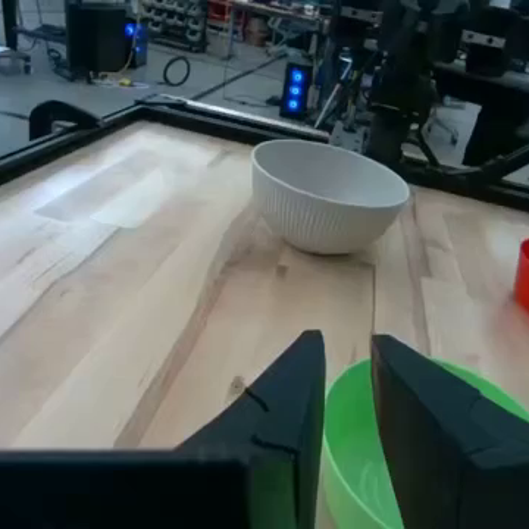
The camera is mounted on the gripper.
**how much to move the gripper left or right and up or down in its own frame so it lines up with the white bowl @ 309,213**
0.008 meters to the left / 0.035 meters down

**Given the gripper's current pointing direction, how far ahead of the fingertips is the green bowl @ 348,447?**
Roughly 0.109 meters

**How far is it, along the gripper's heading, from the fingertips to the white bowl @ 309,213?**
Roughly 0.284 meters

